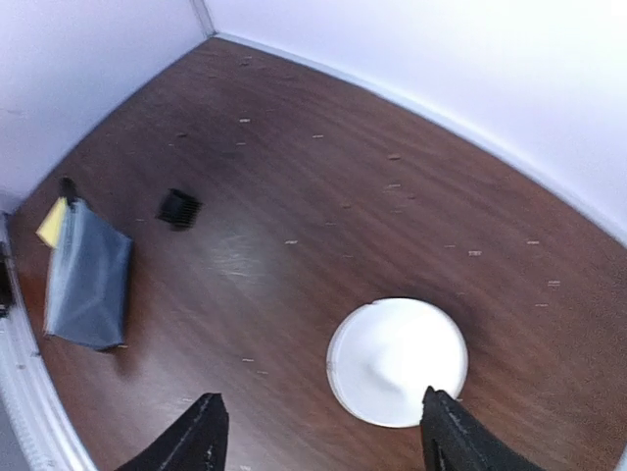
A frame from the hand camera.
the soft grey pouch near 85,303 sideways correction: 290 mm left
side offset from the fingertips to the small black attachment near 179,208: 202 mm left
gripper advance to level with the small black attachment near 179,208: 363 mm
